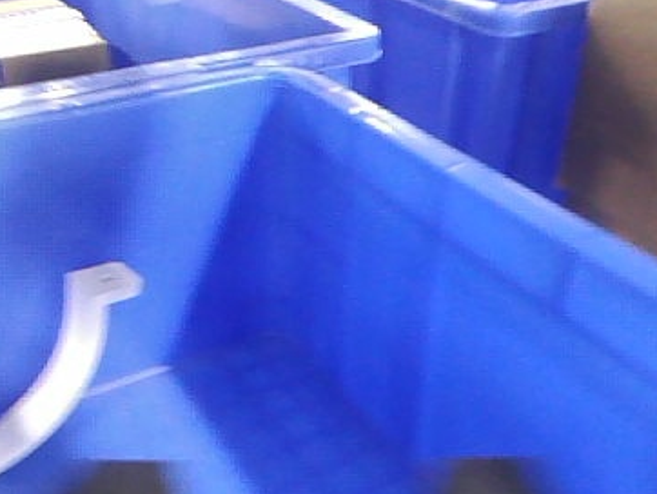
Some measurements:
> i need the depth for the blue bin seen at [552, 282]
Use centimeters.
32.7 centimetres
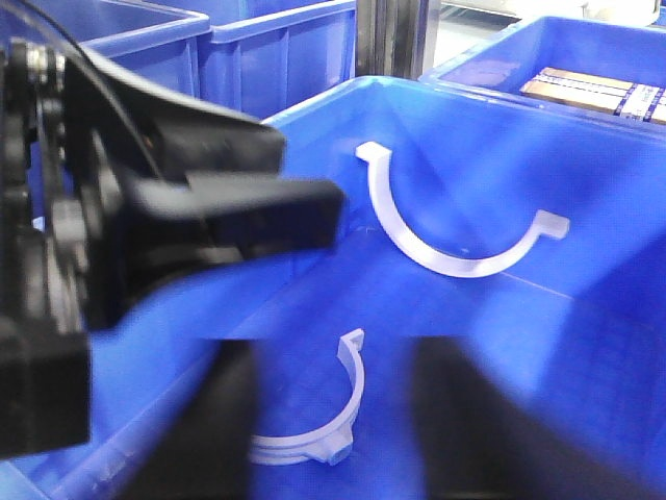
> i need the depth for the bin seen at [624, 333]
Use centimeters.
43.4 centimetres
